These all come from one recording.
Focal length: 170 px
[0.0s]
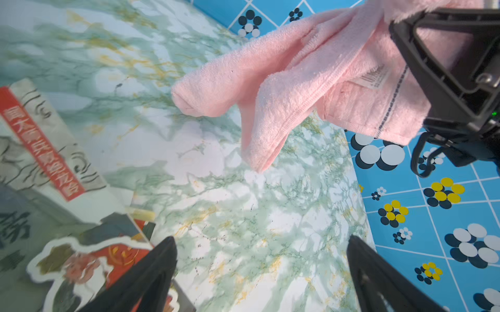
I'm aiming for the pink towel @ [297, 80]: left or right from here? Right.
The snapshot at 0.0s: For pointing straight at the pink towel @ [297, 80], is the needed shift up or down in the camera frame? Up.
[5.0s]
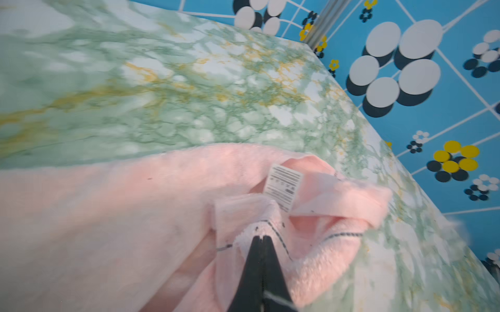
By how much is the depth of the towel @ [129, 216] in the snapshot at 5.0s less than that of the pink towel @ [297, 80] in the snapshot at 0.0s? 1.5 inches.
